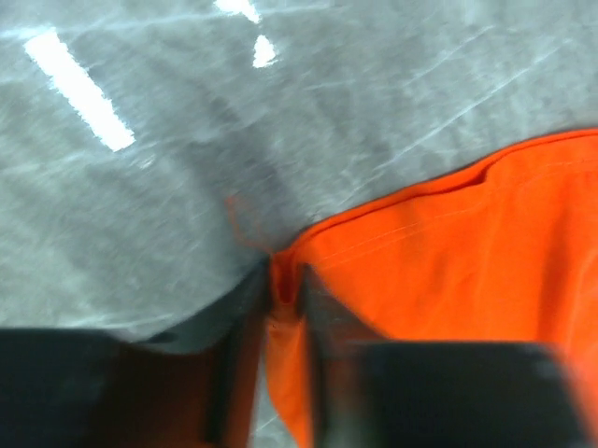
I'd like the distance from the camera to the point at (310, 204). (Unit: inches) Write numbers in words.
six inches
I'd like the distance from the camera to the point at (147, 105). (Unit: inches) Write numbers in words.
five inches
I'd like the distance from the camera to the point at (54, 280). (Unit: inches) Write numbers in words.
five inches
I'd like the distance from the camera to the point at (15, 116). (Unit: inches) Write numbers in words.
four inches
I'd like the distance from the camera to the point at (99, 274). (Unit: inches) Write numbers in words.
five inches
